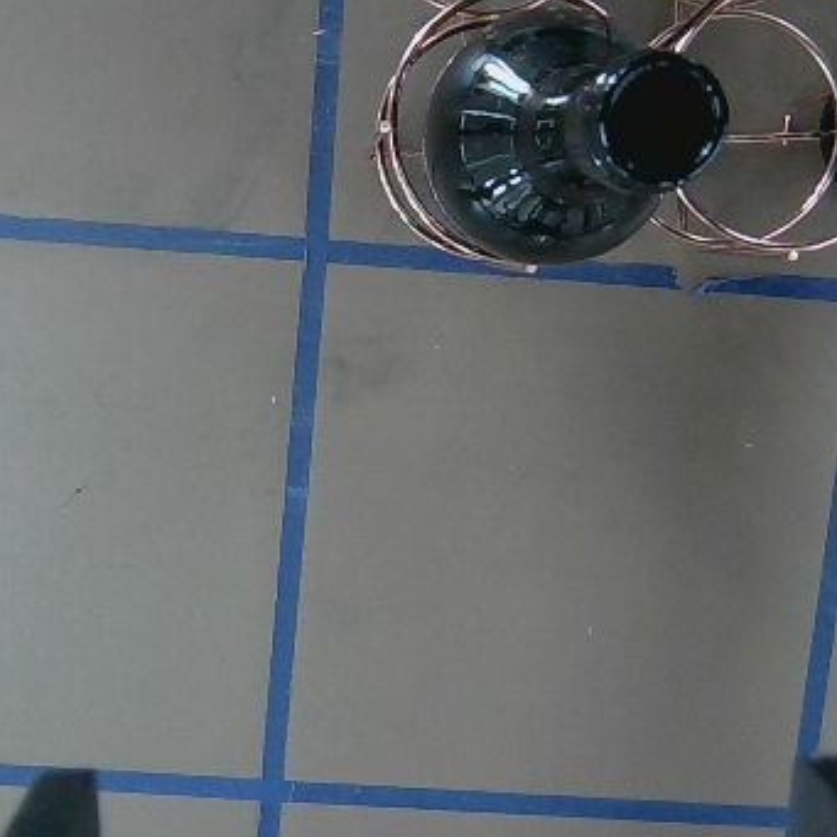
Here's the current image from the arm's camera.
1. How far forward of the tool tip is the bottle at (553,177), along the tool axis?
Still 5.4 inches.
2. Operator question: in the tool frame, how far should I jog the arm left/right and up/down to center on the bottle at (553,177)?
It's 1.5 inches right and 3.7 inches up in the gripper's frame.
